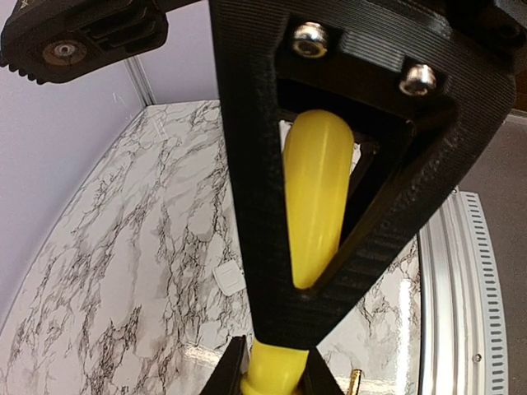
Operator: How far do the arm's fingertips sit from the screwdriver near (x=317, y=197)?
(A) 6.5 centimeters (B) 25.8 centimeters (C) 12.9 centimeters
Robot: (A) 6.5 centimeters
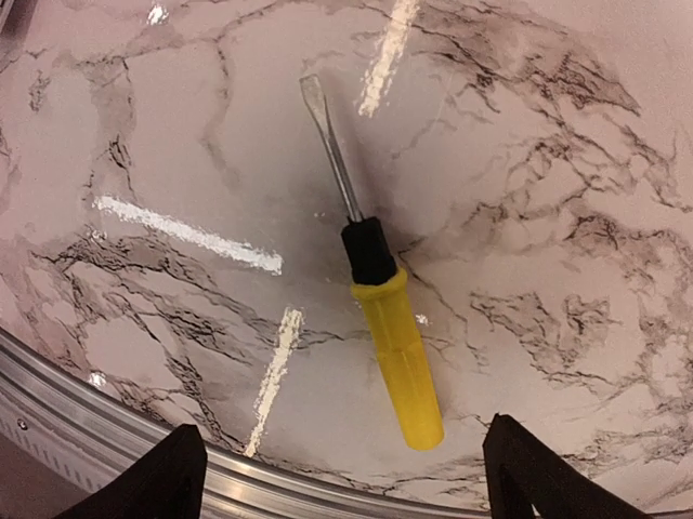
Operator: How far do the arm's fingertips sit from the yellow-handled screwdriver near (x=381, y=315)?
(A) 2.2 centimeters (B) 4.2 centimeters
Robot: (B) 4.2 centimeters
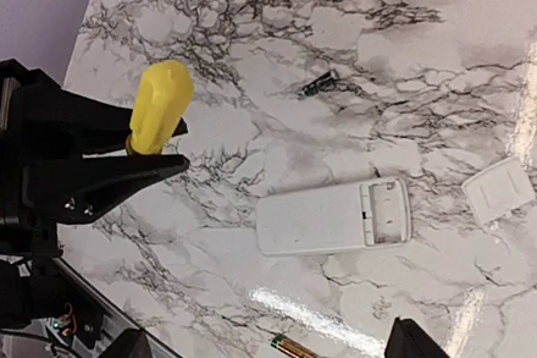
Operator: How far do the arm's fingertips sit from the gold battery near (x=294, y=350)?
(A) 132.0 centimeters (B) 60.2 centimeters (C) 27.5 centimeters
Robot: (C) 27.5 centimeters
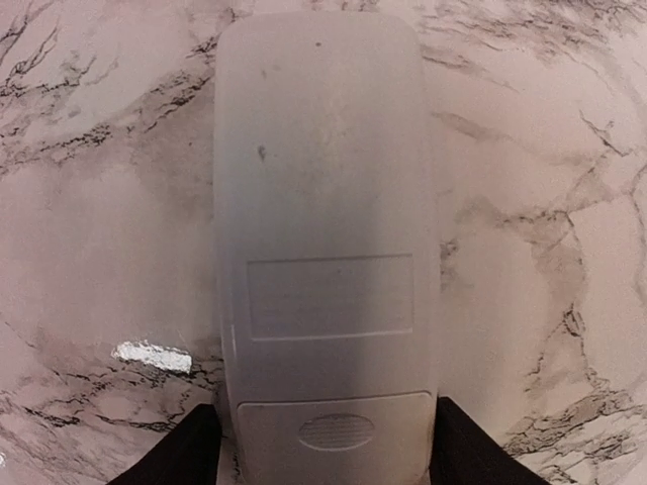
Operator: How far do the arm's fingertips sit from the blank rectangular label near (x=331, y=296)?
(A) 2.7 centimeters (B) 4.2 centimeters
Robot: (B) 4.2 centimeters
